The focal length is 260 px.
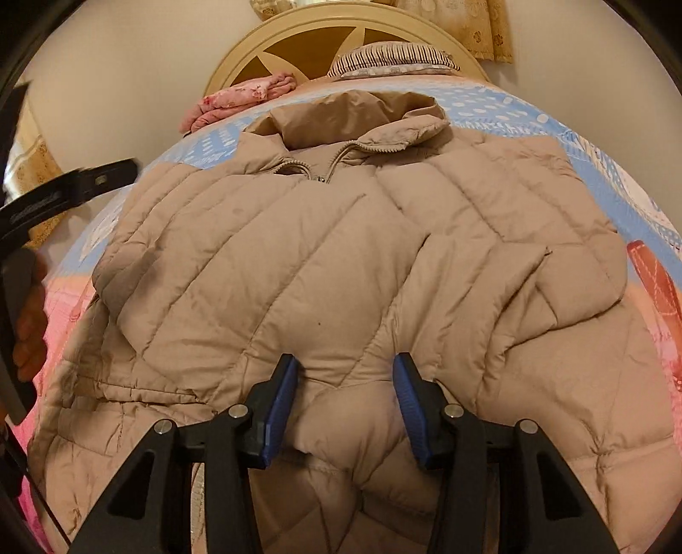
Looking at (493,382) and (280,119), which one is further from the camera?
(280,119)

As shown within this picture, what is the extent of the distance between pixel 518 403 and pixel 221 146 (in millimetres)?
648

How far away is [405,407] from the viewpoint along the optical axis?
0.09 meters

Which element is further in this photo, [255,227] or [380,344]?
[255,227]

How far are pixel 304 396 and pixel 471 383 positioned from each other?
67mm

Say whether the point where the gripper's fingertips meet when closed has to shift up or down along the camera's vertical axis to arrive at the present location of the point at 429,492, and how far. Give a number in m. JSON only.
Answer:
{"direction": "down", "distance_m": 0.035}

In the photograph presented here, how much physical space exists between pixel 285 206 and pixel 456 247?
0.343 feet

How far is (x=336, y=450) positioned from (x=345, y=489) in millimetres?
19

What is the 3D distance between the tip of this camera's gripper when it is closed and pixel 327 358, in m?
0.03

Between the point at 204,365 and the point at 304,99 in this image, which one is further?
the point at 304,99

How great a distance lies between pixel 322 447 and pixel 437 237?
11.0cm

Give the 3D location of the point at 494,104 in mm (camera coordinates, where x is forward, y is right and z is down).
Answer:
(388, 319, -409)

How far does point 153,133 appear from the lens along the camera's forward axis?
4.391ft

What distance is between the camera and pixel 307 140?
28.1 cm

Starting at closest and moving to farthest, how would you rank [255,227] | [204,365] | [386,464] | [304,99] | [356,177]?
[386,464] → [204,365] → [255,227] → [356,177] → [304,99]

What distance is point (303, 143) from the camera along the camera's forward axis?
11.19 inches

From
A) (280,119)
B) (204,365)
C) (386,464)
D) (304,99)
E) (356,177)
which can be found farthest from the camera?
(304,99)

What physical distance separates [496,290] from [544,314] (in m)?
0.03

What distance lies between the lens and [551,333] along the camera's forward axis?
8.8 centimetres

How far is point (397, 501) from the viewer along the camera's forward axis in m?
0.07

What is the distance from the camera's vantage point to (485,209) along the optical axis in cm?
13.1

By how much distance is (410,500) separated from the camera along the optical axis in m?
0.07

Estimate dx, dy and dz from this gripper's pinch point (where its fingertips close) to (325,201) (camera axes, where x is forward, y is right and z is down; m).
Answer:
(0.030, -0.014, -0.095)

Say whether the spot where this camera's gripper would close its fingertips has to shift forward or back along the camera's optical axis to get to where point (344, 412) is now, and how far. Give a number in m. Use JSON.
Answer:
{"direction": "back", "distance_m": 0.037}

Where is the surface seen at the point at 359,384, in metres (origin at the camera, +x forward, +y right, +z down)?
(0.103, 0.005, 0.036)

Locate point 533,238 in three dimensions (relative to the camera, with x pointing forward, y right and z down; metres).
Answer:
(0.108, 0.096, -0.029)

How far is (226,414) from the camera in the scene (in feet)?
0.24
